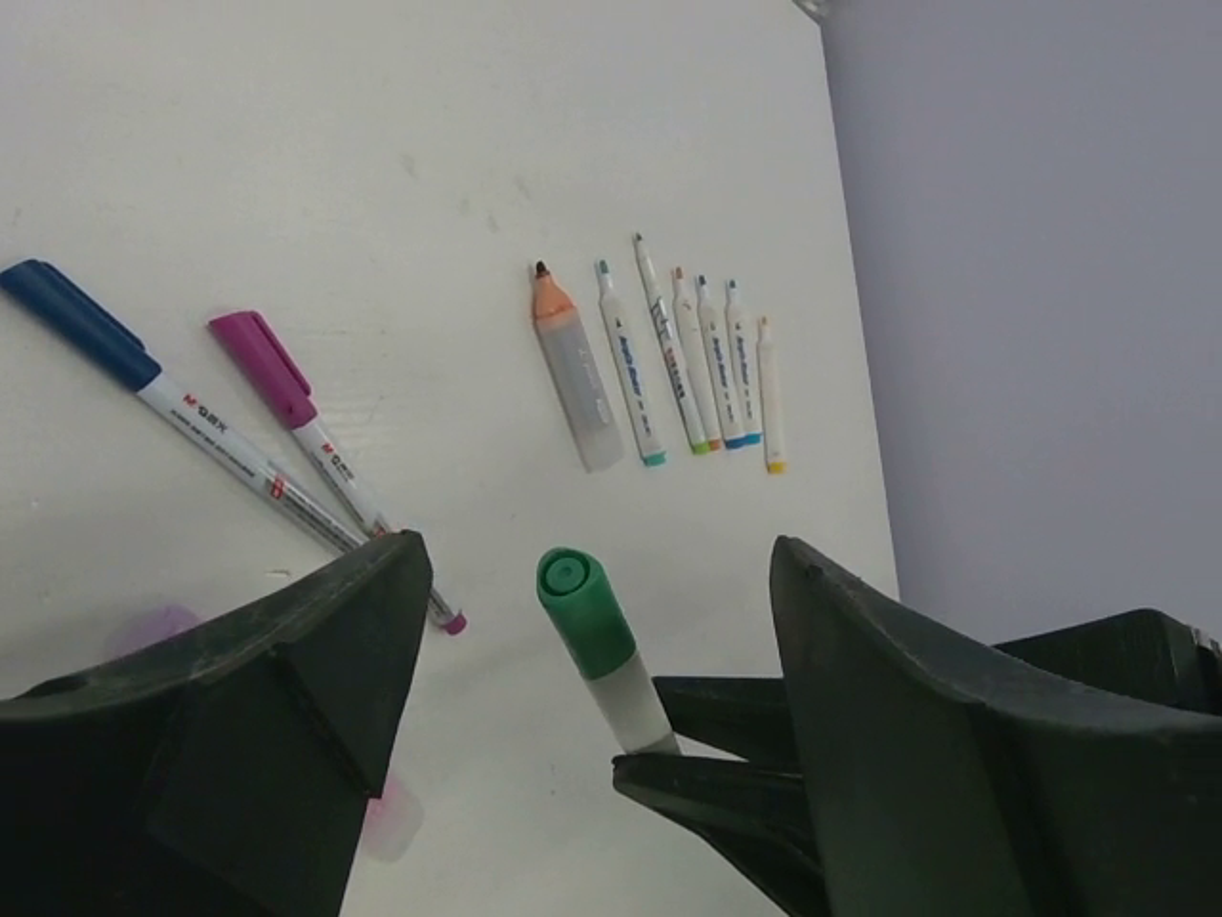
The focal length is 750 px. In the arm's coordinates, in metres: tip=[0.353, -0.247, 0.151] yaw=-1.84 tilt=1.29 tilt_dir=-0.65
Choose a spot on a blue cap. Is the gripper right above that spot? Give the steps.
Blue cap: pixel (31, 281)
Going straight down, the gripper lands at: (252, 572)
Gap right in the picture ≈ -0.072 m
Gap up in the picture ≈ 0.068 m
Picture right, in the arm's axes = (cos(yaw), sin(yaw)) = (cos(-1.84), sin(-1.84)) = (-0.266, -0.964)
Picture up, in the arm's axes = (-sin(yaw), cos(yaw)) = (0.964, -0.266)
Move = gap right × picture right + gap up × picture up = -0.072 × (-0.266, -0.964) + 0.068 × (0.964, -0.266) = (0.085, 0.051) m
New position = tip + move = (0.353, -0.247) + (0.085, 0.051) = (0.438, -0.196) m
Distance to move = √(0.085² + 0.051²) = 0.099 m
Lined up (within 0.02 m)? 0.099 ≥ 0.02, so no
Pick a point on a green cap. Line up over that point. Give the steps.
Green cap: pixel (579, 602)
Going straight down, the gripper lands at: (252, 572)
Gap right in the picture ≈ -0.012 m (measured in the arm's xy plane; from this camera angle, the point appears right of the landing spot)
Gap up in the picture ≈ -0.012 m
Picture right, in the arm's axes = (cos(yaw), sin(yaw)) = (cos(-1.84), sin(-1.84)) = (-0.266, -0.964)
Picture up, in the arm's axes = (-sin(yaw), cos(yaw)) = (0.964, -0.266)
Move = gap right × picture right + gap up × picture up = -0.012 × (-0.266, -0.964) + (-0.012) × (0.964, -0.266) = (-0.008, 0.015) m
New position = tip + move = (0.353, -0.247) + (-0.008, 0.015) = (0.345, -0.232) m
Distance to move = √((-0.008)² + 0.015²) = 0.017 m
Lined up already (within 0.02 m)? 0.017 < 0.02, so yes
